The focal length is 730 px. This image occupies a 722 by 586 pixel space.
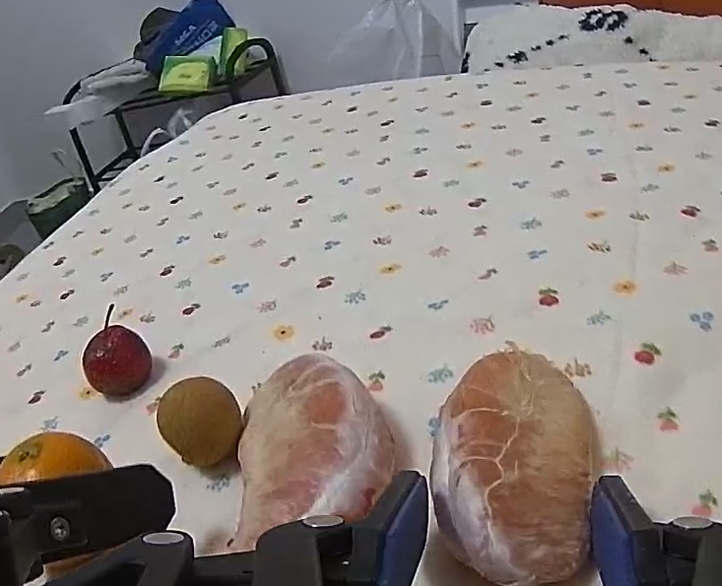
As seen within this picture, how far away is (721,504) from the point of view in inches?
5.97

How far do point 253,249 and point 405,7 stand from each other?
1.298m

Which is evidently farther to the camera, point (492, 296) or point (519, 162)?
point (519, 162)

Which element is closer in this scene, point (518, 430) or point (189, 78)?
point (518, 430)

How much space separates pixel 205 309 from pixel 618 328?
160 millimetres

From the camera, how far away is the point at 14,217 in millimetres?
2581

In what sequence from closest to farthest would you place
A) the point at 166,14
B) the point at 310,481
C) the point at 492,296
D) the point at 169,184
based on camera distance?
the point at 310,481
the point at 492,296
the point at 169,184
the point at 166,14

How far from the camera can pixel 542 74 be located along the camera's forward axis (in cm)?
42.1

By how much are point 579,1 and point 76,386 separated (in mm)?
636

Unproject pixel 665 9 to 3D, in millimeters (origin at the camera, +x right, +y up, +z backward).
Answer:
(305, 302, -682)

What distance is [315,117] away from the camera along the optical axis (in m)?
0.450

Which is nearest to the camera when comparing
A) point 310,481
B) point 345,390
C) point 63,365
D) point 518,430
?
point 518,430

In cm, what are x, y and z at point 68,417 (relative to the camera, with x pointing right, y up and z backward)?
(-11.1, -4.4, -25.8)

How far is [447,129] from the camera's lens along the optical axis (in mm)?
380

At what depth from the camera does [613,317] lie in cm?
21.9

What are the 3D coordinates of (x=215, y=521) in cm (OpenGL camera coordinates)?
(-4.2, -6.2, -19.7)

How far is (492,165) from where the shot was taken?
32.9 centimetres

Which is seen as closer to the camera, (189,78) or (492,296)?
(492,296)

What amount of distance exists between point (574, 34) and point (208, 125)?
1.198 feet

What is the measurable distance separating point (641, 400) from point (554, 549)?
2.91 inches

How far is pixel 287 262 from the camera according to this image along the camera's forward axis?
30.6cm

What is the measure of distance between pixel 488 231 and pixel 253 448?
133 millimetres

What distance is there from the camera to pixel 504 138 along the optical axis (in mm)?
354
